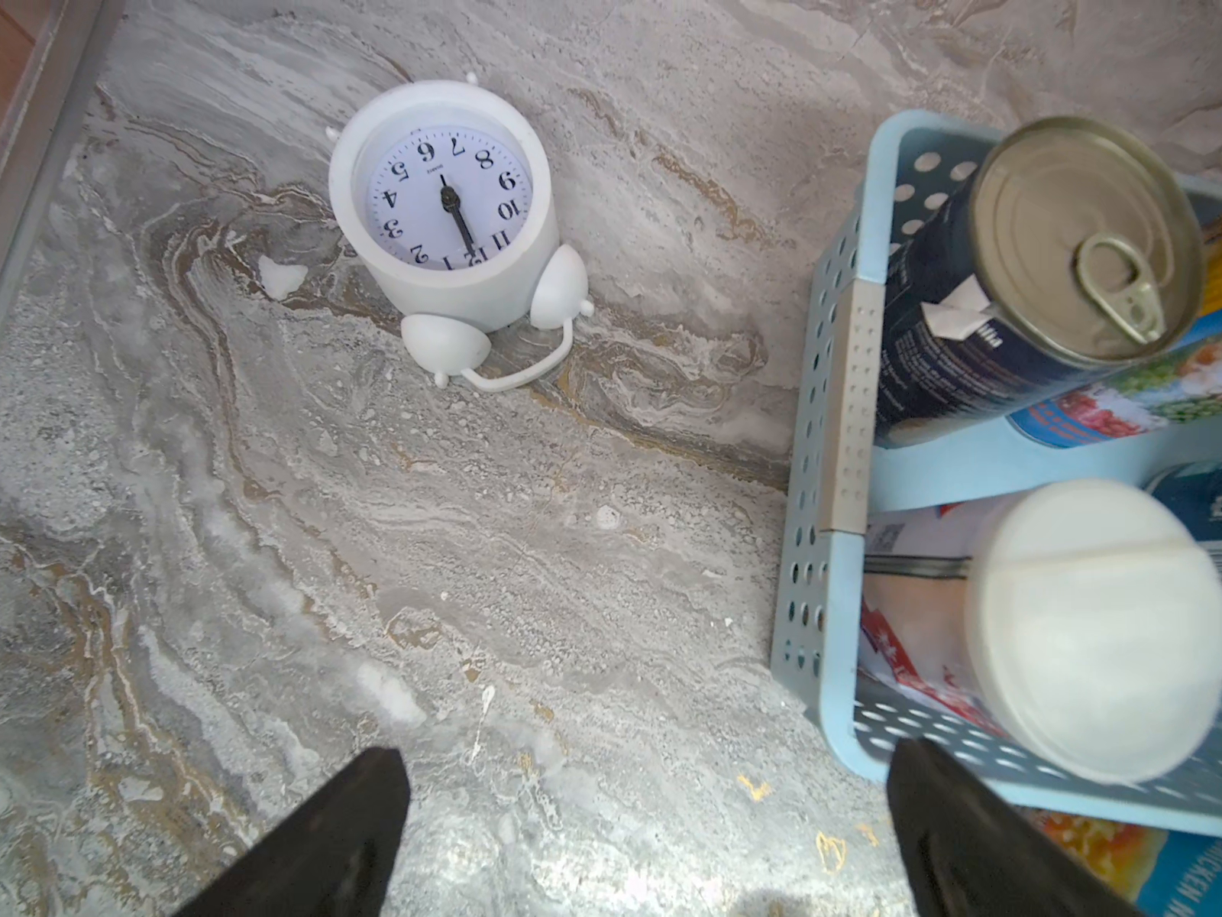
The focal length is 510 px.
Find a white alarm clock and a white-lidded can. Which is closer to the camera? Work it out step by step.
White alarm clock: at (439, 163), depth ≈ 21.8 cm
White-lidded can: at (1045, 616), depth ≈ 11.8 cm
Comparison: 11.8 < 21.8
Answer: white-lidded can
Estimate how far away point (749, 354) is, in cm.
25.0
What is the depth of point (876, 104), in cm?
27.9
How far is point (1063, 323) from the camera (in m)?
0.145
